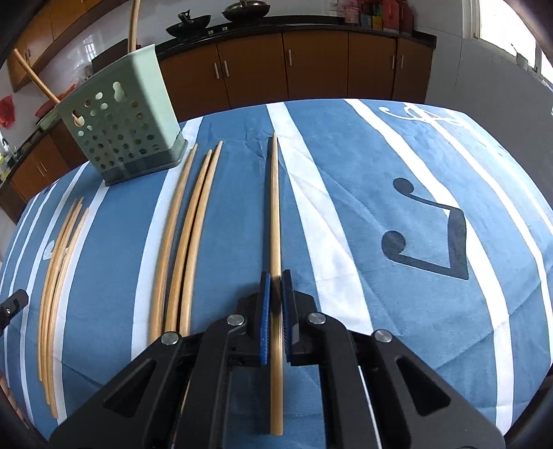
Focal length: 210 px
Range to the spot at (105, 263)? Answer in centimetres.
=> around 14.9 centimetres
